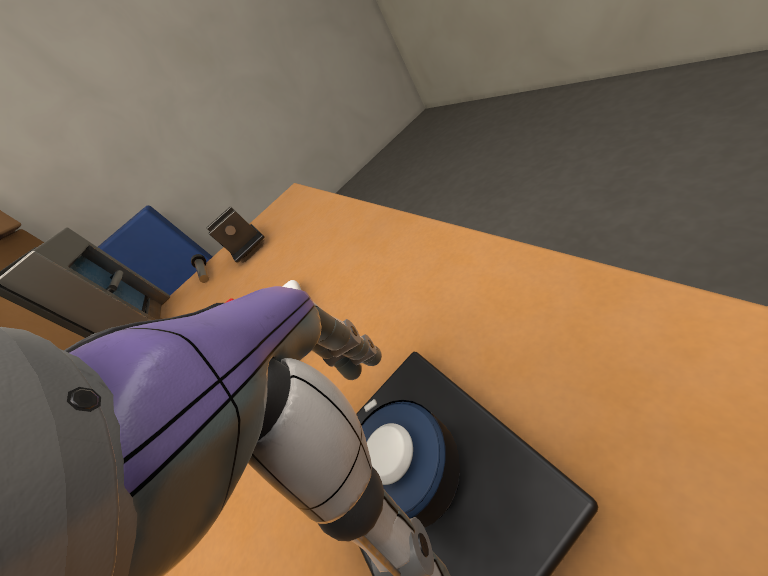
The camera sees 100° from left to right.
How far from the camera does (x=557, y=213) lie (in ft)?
4.353

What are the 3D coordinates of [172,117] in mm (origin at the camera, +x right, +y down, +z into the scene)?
(-1410, -1137, 2135)

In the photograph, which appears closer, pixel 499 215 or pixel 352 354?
pixel 352 354

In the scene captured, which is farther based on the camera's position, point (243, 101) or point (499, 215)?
point (243, 101)

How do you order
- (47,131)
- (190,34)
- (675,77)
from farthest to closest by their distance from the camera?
(190,34) → (47,131) → (675,77)

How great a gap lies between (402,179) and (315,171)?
851mm

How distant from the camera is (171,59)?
203.8 cm

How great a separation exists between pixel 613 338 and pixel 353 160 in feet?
9.590

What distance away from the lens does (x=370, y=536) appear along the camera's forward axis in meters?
0.100

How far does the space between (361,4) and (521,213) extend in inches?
89.79

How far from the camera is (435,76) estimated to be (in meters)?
2.671

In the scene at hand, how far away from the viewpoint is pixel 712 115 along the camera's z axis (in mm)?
1229

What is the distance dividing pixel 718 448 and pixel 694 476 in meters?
0.020

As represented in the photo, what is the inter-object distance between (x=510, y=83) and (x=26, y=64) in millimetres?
2876

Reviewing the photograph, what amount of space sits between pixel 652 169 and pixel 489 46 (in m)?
1.512

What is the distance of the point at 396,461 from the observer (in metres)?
0.187

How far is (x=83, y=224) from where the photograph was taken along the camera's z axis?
82.14 inches

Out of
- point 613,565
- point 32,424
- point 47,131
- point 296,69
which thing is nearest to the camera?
point 32,424

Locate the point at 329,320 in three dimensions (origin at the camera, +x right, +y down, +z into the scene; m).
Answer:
(-0.026, 0.016, 0.153)

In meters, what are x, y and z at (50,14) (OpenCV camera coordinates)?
(-1.804, -1.480, 1.733)

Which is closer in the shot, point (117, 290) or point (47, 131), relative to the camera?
point (117, 290)

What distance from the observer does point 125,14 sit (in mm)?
1873

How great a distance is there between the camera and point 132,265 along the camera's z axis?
1966 mm
